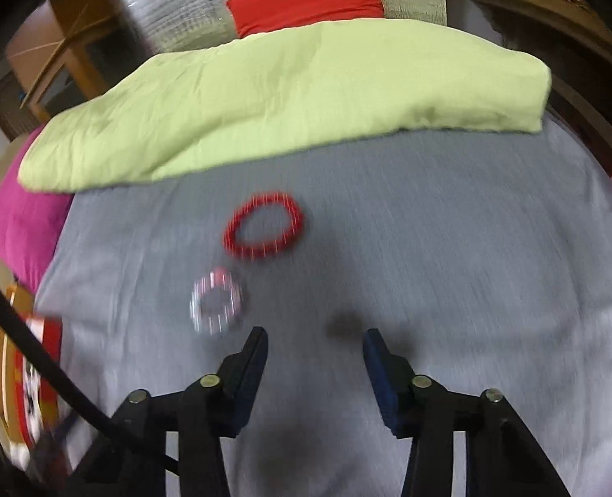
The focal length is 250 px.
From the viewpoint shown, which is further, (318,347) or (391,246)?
(391,246)

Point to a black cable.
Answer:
(62, 380)

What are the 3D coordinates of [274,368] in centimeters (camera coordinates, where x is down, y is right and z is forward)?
(7.3, -1.9, 14.1)

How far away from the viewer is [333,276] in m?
0.165

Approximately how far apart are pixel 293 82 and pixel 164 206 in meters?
0.200

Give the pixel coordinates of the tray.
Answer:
[50,347]

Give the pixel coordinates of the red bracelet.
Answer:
(264, 226)

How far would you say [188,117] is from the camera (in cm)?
23.6

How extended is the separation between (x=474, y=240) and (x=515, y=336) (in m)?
0.075

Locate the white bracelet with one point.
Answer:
[216,302]

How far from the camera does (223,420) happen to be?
0.064m

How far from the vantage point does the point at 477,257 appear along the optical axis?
0.148m

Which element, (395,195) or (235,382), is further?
(395,195)

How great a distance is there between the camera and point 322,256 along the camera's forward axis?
17.4cm

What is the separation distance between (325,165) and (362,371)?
17.5 cm

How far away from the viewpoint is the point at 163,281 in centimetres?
20.0

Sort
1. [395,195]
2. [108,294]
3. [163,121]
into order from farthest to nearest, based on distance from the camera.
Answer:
[163,121]
[108,294]
[395,195]

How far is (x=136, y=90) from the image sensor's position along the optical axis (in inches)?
12.49

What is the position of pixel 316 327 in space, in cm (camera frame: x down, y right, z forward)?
(4.8, 0.6, 14.9)

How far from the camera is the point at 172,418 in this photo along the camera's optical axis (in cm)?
6.1

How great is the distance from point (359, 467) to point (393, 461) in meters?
0.019
